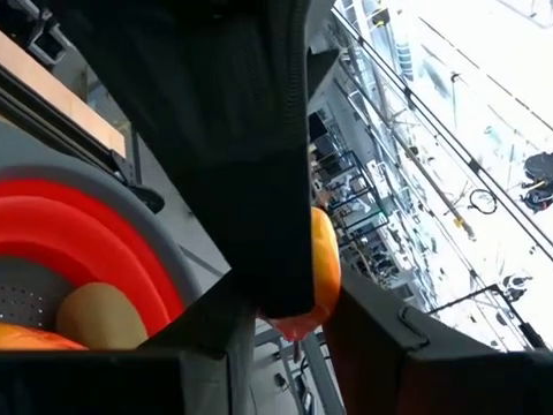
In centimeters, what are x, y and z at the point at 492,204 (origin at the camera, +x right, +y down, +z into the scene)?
(235.8, -3.0, 423.5)

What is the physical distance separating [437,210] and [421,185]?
437 mm

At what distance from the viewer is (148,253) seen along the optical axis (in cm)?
27.3

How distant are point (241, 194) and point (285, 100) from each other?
20 mm

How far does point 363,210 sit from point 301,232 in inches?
210.40

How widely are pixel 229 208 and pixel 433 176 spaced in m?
5.118

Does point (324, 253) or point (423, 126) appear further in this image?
point (423, 126)

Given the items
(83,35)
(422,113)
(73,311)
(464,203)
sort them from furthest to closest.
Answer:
1. (422,113)
2. (464,203)
3. (73,311)
4. (83,35)

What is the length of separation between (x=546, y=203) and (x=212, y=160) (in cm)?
461.5

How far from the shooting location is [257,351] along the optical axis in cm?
294.9

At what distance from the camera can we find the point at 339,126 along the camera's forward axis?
546.7 cm

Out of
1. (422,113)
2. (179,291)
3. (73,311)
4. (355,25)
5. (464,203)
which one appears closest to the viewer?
(73,311)

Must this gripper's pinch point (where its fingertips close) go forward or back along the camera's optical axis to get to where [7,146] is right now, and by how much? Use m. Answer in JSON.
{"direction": "forward", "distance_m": 0.060}

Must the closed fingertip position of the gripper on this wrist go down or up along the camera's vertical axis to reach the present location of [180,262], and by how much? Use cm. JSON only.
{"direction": "down", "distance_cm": 2.3}

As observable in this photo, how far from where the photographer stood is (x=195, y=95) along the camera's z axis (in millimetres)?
71

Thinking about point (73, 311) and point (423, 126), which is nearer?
point (73, 311)

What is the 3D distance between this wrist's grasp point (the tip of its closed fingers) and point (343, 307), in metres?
0.030

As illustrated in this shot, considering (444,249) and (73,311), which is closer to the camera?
(73,311)

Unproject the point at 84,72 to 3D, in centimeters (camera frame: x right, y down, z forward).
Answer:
(-134.6, -94.9, 249.4)

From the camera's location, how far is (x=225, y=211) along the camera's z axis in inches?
3.04

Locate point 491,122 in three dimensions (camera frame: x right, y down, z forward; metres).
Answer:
(2.310, -0.914, 4.170)

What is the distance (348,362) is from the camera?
3.15 inches

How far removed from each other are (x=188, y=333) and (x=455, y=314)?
4.651 metres

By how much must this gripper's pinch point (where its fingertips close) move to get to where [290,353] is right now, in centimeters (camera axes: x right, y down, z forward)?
(10.9, 116.6, 291.1)

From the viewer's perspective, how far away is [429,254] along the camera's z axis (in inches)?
189.57

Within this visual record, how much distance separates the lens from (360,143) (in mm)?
5350

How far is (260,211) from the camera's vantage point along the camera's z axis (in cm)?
7.7
